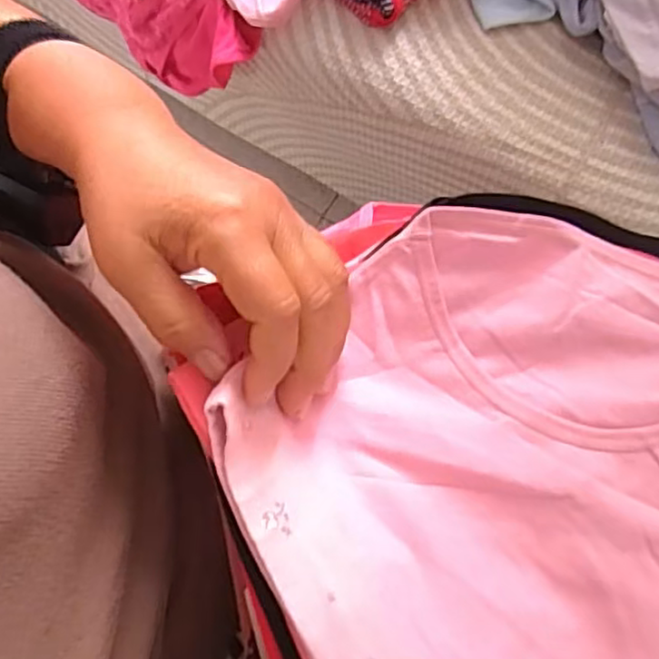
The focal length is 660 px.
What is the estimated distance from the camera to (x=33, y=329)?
0.27 meters

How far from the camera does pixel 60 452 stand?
0.27 meters

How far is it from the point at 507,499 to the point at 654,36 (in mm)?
360

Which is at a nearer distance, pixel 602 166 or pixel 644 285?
pixel 644 285

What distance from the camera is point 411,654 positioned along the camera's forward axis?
266 mm

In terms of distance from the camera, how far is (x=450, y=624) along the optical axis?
0.903ft

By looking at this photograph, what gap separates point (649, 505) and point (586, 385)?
0.05 m

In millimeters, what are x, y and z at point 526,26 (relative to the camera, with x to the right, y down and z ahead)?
(166, -255, 511)

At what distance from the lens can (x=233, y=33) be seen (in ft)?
1.76

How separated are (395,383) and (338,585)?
0.276ft

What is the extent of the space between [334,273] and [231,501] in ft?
0.31

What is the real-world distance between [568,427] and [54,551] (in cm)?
20.9

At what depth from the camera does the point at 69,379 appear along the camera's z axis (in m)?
0.28

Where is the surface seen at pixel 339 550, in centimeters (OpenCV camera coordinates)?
(0.4, 7.8, 27.2)

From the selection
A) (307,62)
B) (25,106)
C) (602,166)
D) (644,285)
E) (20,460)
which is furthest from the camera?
(307,62)

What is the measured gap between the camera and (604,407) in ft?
0.96

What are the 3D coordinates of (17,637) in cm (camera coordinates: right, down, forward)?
(-10.7, 10.0, 25.5)

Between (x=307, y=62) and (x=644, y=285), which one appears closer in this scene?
(x=644, y=285)

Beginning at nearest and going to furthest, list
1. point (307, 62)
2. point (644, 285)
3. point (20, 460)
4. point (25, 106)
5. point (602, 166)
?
point (20, 460)
point (25, 106)
point (644, 285)
point (602, 166)
point (307, 62)

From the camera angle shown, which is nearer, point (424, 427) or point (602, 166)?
point (424, 427)

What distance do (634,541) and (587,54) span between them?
1.272 ft

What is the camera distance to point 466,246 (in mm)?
303

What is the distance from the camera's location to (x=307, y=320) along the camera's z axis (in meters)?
0.26
